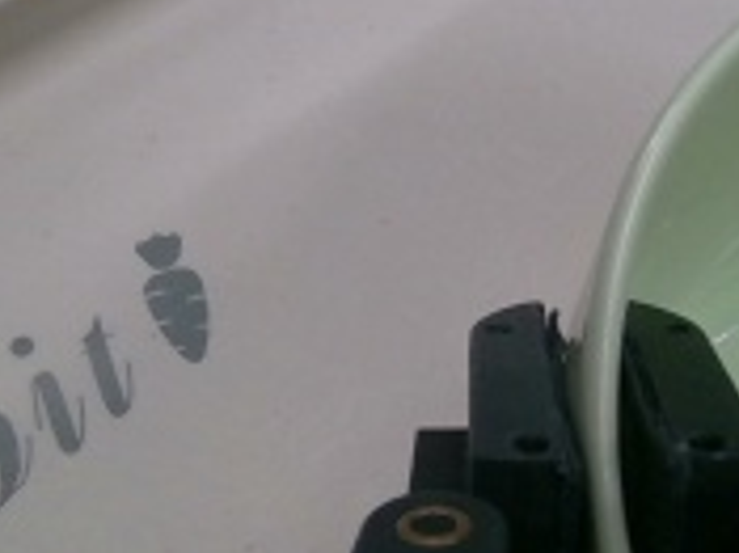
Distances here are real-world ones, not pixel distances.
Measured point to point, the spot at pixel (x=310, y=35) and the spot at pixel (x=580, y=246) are 57mm apart.
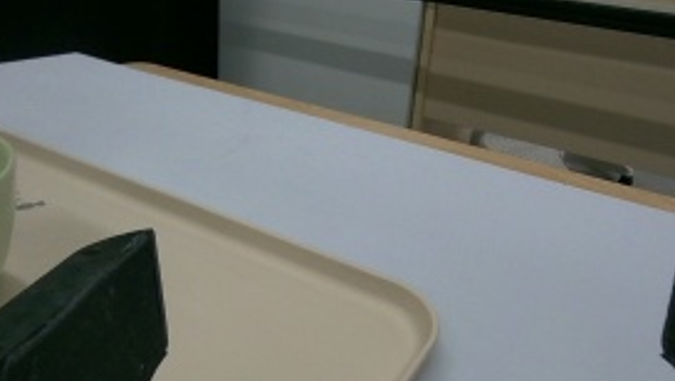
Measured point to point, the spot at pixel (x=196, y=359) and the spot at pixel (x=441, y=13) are 1312mm apart.
